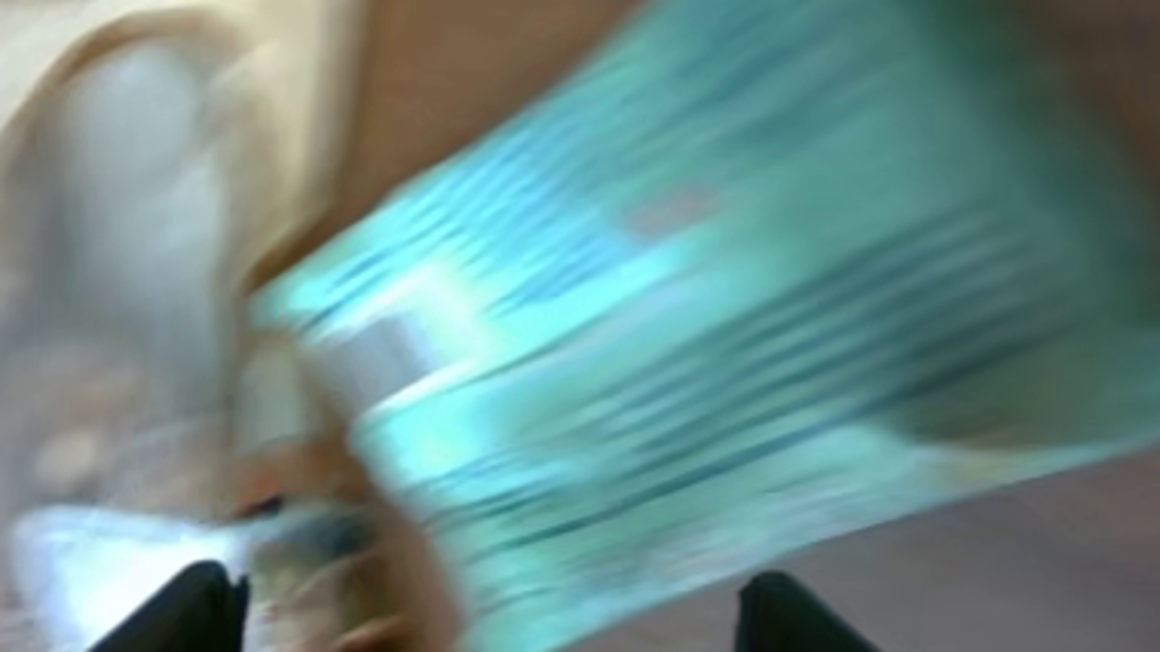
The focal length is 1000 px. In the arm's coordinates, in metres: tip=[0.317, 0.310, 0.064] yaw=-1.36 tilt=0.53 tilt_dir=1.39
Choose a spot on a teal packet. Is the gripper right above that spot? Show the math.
Teal packet: pixel (763, 304)
Where the gripper would land: (728, 392)
Gap right in the picture ≈ 0.005 m
Gap up in the picture ≈ 0.015 m
Picture right, in the arm's axes = (cos(yaw), sin(yaw)) = (cos(-1.36), sin(-1.36)) = (0.209, -0.978)
Picture up, in the arm's axes = (-sin(yaw), cos(yaw)) = (0.978, 0.209)
Move = gap right × picture right + gap up × picture up = 0.005 × (0.209, -0.978) + 0.015 × (0.978, 0.209) = (0.016, -0.002) m
Target = tip + move = (0.317, 0.310) + (0.016, -0.002) = (0.333, 0.308) m
Distance to move = √(0.016² + (-0.002)²) = 0.016 m
Lined up (within 0.02 m)? 0.016 < 0.02, so yes
